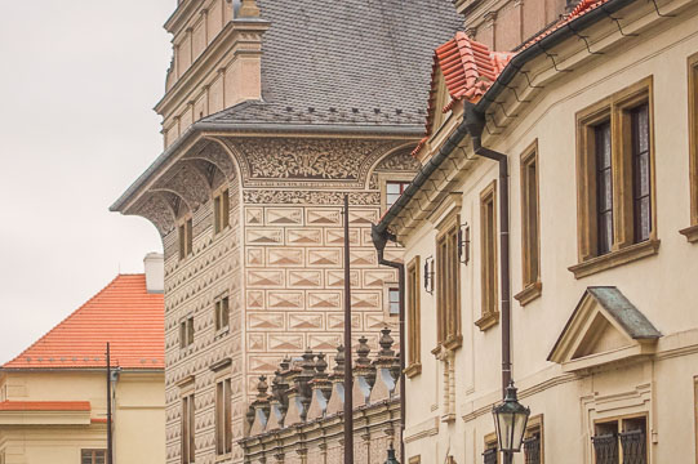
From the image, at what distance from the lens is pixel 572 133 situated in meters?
25.0

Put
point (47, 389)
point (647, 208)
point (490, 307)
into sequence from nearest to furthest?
1. point (647, 208)
2. point (490, 307)
3. point (47, 389)

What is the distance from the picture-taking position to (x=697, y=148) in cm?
2175

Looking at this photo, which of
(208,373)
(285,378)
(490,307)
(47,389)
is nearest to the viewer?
(490,307)

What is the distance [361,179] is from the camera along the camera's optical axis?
54434 mm

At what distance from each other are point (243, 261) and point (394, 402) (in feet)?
55.0

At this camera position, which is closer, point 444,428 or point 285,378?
point 444,428

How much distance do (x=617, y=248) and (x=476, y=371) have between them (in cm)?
695

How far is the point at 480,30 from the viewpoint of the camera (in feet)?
129

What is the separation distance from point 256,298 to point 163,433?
76.1 ft

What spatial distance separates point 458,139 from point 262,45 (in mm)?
25578

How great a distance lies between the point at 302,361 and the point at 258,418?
4.63 m

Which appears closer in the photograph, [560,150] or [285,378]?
[560,150]

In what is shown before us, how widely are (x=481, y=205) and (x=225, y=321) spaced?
27.3 meters

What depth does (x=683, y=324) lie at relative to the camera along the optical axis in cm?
2201

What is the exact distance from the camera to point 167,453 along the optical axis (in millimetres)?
63925

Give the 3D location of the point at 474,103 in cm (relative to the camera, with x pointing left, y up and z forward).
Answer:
(-154, 158, 2870)

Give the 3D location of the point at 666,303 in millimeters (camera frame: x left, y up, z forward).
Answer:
(-3052, -690, 22421)

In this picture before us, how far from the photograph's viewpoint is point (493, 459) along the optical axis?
28.9 m

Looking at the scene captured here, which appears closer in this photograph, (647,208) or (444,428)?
(647,208)

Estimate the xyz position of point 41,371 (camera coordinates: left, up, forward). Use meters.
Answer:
(10.25, -4.67, 77.31)

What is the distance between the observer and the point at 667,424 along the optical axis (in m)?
22.2

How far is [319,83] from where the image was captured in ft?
180
